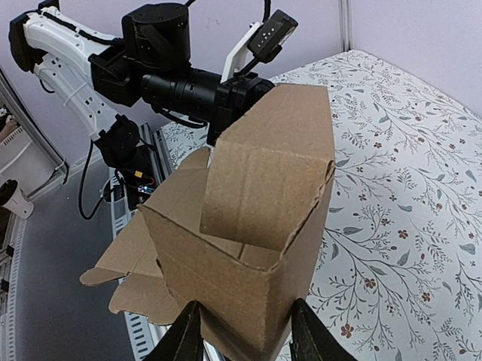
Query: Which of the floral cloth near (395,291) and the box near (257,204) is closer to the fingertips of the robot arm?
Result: the box
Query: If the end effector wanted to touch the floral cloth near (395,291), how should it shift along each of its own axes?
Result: 0.210 m right, then 0.172 m down, then 0.131 m forward
